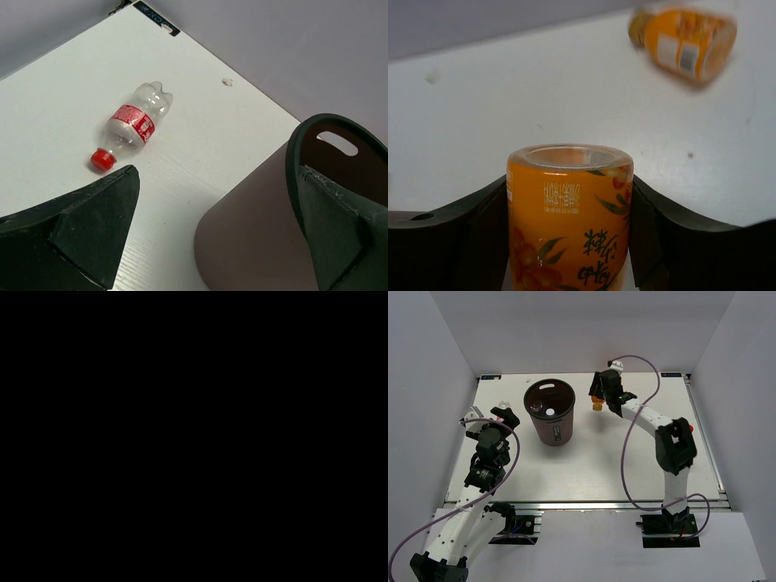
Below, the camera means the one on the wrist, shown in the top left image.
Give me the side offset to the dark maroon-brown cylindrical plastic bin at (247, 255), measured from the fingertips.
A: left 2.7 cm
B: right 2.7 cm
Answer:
B
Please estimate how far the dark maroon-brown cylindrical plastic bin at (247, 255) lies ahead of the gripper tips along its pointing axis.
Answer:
1.4 cm
